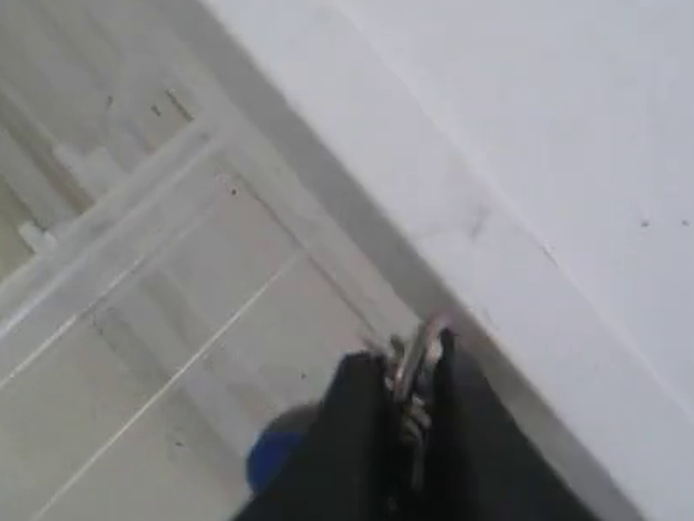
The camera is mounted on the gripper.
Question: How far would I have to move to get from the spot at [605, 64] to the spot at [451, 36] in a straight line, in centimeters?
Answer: About 3.7cm.

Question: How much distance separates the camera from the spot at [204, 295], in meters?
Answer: Estimated at 0.359m.

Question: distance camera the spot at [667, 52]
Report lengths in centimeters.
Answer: Close to 17.8cm.

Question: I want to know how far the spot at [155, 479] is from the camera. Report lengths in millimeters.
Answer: Somewhere near 341mm.

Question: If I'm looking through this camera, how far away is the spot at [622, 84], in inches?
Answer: 6.8in from the camera.

